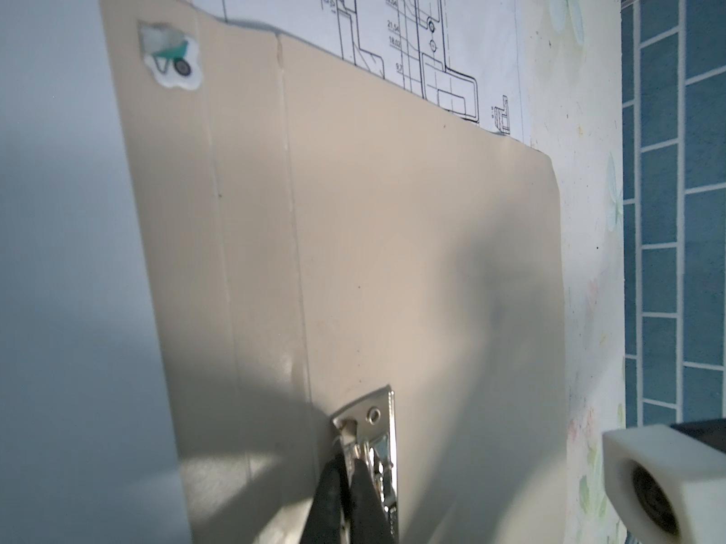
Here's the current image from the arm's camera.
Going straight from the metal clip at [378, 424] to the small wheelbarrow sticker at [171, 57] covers 11.9 cm.
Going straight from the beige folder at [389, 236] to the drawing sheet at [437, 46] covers 8.5 cm.
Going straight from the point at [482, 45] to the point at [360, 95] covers 10.2 cm.
